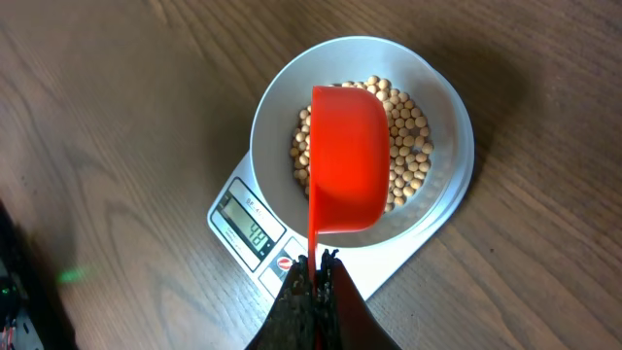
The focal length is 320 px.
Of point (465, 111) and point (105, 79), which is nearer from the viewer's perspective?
point (465, 111)

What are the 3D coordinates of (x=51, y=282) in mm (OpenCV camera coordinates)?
(-343, 146, 418)

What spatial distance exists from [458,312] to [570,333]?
6.4 cm

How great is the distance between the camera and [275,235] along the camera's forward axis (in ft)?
0.861

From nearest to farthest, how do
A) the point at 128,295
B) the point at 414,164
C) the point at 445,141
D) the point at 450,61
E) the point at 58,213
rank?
the point at 445,141 < the point at 414,164 < the point at 450,61 < the point at 128,295 < the point at 58,213

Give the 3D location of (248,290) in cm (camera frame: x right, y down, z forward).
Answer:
(-5.6, 10.9, 29.4)

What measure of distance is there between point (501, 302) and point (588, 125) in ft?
0.420

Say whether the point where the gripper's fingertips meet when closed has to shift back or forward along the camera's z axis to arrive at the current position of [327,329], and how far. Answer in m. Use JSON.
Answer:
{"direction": "back", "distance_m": 0.032}

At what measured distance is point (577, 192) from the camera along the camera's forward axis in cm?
19.9

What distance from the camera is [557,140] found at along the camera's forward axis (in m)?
0.204

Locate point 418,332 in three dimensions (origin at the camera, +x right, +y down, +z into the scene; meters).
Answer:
(0.082, 0.118, 0.233)

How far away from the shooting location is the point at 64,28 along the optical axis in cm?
43.0

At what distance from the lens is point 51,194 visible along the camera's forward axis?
428mm

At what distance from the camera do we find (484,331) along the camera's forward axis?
21.6 cm

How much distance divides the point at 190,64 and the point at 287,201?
0.220 meters

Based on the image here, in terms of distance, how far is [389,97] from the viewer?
0.203m

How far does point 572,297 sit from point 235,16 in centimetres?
35.6

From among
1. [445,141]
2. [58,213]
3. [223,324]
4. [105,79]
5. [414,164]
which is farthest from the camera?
[58,213]

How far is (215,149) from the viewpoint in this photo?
0.317 meters

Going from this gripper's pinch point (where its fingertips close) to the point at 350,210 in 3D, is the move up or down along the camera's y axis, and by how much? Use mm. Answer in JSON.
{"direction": "up", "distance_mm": 23}

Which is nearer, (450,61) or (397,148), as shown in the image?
(397,148)

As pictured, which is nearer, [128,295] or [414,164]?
[414,164]

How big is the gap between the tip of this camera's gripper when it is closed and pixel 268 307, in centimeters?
21.1

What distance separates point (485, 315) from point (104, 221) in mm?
407

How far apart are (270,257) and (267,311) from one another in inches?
2.28

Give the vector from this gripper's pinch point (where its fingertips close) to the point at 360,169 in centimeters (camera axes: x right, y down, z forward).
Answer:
(1.7, -3.6, 0.6)

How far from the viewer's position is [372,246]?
0.537ft
